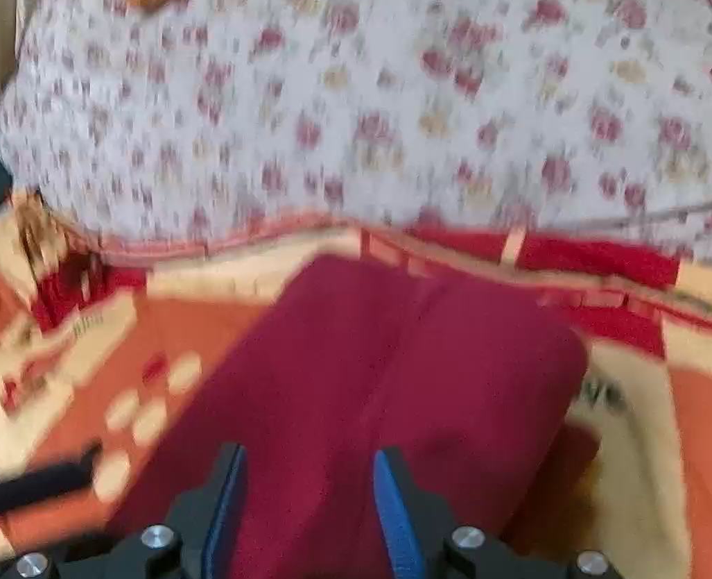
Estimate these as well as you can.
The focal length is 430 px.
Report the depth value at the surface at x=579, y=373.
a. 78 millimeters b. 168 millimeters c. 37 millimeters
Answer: b
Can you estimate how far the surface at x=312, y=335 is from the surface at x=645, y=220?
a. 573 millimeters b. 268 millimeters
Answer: b
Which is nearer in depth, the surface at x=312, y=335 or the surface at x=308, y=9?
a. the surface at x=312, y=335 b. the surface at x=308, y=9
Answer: a
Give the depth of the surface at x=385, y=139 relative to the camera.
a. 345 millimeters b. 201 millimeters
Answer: a
